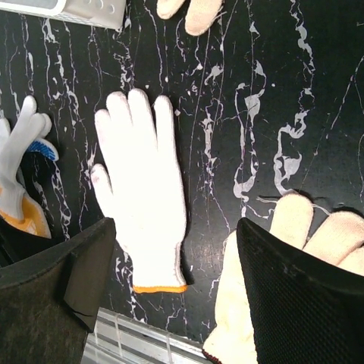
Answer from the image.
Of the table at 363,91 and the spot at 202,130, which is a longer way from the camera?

spot at 202,130

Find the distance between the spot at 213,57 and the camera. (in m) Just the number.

0.273

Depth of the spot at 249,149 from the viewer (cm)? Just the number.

26.7

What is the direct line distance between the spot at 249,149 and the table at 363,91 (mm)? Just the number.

96

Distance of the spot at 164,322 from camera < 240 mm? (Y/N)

N

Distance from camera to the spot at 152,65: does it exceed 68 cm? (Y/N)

N

